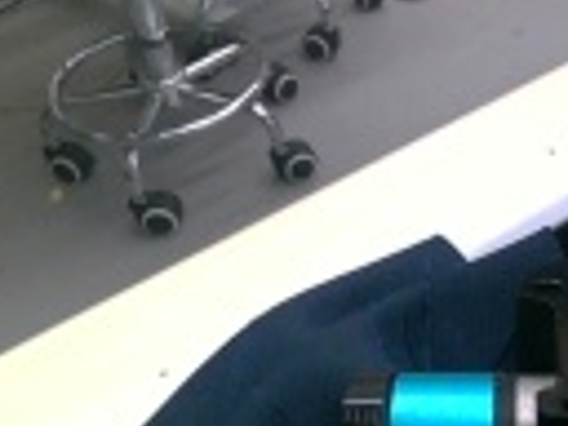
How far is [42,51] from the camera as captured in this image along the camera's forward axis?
6.448 feet

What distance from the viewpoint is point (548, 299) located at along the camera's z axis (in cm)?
9.5

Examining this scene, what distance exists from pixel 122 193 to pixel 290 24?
52.6cm

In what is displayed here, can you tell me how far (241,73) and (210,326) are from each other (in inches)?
53.85

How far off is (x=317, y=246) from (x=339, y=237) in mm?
11

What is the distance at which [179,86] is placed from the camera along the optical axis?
1547 millimetres

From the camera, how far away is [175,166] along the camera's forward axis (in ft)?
5.30

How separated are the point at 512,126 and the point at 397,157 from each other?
0.06m

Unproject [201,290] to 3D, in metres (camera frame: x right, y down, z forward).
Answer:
(-0.033, 0.034, 0.435)

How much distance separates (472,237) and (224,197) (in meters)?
1.12

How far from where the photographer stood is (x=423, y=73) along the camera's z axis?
5.714 feet

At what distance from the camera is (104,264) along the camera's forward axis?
4.810 ft

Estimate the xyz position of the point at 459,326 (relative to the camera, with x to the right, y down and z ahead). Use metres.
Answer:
(0.022, 0.014, 0.121)

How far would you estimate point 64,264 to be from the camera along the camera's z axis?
4.855 feet

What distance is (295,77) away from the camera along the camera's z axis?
5.806ft

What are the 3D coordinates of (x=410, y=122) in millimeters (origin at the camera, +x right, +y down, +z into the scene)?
(214, -152, 1626)

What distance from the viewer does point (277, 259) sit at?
1.447 feet
